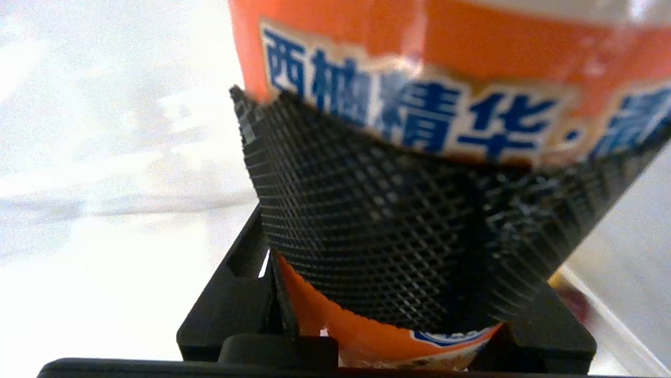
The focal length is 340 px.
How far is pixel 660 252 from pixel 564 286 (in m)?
0.140

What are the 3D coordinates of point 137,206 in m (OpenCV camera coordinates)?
(-0.254, 0.017, 0.432)

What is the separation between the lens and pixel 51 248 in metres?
0.415

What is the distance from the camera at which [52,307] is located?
0.425 meters

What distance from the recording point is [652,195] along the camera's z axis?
16.95 inches

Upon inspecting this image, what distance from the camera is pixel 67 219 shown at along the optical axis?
0.413 m

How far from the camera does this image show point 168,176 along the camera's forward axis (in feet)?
1.401

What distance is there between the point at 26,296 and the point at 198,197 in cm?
24.2

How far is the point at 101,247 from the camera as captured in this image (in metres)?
0.431

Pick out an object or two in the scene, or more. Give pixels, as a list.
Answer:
- orange bottle [445,58]

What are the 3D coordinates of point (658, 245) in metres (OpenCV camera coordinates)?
(0.421, 0.069, 0.440)

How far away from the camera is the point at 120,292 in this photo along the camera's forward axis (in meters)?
0.439

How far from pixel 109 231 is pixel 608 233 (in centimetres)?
70.2

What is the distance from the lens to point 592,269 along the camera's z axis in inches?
21.48

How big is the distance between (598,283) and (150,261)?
67.7 cm
